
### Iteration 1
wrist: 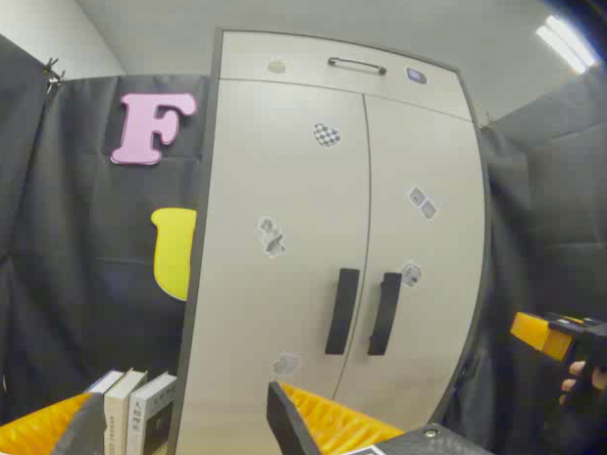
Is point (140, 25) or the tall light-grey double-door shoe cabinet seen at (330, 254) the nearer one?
The closer one is the tall light-grey double-door shoe cabinet seen at (330, 254).
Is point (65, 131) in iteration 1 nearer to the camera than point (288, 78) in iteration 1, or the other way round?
Point (288, 78) in iteration 1, it seems.

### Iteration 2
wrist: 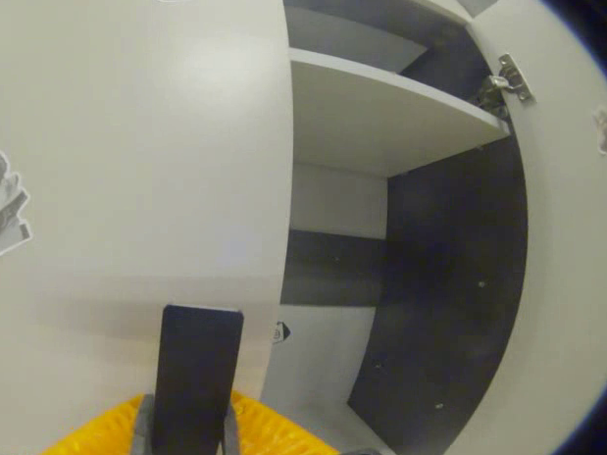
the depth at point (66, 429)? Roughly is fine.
Looks like 122 mm.
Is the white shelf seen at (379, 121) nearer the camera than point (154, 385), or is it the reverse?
Point (154, 385) is nearer the lens.
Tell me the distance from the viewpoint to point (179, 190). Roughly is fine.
158 mm.
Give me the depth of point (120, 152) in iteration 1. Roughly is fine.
1009 mm, roughly.
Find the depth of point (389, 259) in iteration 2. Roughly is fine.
The camera is 519 mm from point (389, 259) in iteration 2.
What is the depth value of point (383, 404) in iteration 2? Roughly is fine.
427 mm from the camera.
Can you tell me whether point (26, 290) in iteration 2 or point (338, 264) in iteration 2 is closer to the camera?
That would be point (26, 290) in iteration 2.
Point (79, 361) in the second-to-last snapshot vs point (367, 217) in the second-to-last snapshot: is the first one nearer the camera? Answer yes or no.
No
